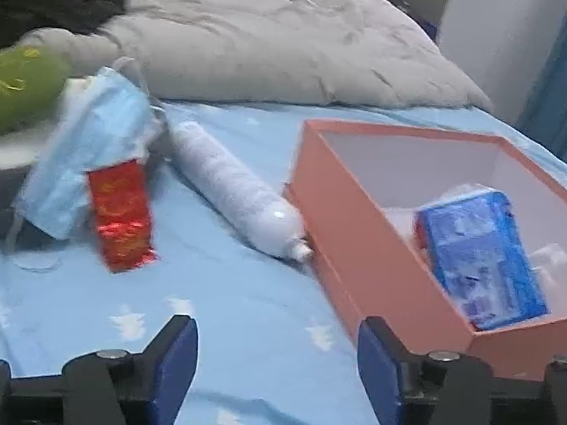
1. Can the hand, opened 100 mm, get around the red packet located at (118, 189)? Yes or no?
Yes
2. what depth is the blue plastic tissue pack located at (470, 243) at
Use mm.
Somewhere near 528 mm.
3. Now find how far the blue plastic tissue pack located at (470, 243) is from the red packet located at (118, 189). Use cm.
Best guess: 34.2 cm.
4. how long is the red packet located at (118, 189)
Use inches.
It measures roughly 3.9 in.
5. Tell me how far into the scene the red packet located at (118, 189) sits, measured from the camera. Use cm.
Roughly 52.4 cm from the viewpoint.
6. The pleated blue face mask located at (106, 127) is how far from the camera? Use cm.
Around 53.8 cm.
